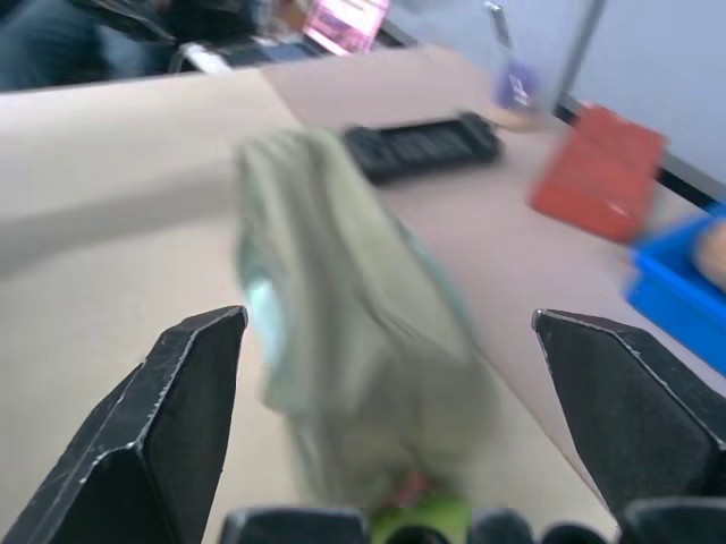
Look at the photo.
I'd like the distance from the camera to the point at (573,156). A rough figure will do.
531 millimetres
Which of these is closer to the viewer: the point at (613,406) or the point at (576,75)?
The point at (613,406)
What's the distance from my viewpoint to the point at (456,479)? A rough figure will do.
300 millimetres
